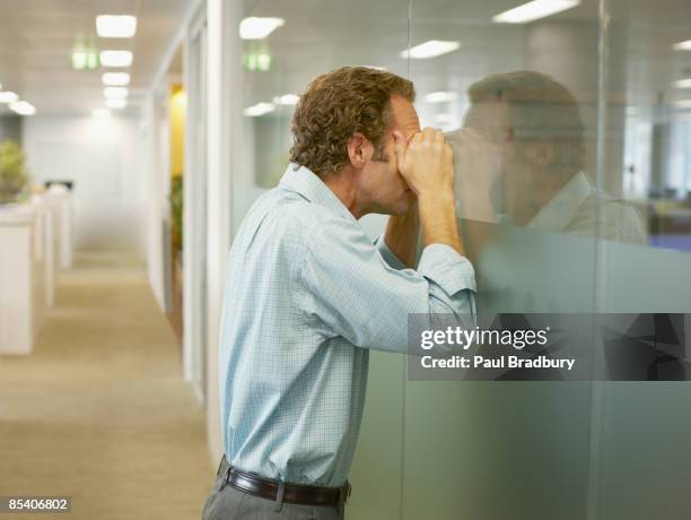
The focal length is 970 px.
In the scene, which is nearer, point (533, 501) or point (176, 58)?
point (533, 501)

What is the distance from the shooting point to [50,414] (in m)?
6.52

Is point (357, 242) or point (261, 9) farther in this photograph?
point (261, 9)

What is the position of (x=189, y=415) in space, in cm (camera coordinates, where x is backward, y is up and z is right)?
(-661, -105, -106)

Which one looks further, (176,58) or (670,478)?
(176,58)

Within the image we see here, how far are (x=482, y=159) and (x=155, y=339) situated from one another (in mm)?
7979

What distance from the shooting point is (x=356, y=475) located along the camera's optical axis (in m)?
3.18

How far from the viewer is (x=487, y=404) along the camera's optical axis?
2.12m

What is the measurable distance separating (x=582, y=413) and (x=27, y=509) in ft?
11.7

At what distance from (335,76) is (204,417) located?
16.4ft

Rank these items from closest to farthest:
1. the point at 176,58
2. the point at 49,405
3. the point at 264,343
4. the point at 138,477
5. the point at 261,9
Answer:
the point at 264,343, the point at 261,9, the point at 138,477, the point at 49,405, the point at 176,58

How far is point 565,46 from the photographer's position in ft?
5.62

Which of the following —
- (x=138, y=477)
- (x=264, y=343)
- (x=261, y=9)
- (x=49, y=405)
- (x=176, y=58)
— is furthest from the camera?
(x=176, y=58)

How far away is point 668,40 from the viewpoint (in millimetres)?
1382

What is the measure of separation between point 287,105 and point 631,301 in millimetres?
2411

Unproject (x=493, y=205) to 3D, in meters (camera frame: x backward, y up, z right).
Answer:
(-2.03, 0.11, 0.31)

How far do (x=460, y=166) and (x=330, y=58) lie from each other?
1.21 meters

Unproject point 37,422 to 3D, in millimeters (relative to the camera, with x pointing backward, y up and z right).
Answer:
(-6320, -1052, -1998)

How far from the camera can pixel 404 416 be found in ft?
8.77

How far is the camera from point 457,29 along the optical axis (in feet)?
7.13

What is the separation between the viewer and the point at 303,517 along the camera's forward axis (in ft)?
6.02

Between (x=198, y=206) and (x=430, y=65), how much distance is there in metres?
5.64

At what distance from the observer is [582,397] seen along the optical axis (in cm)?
173
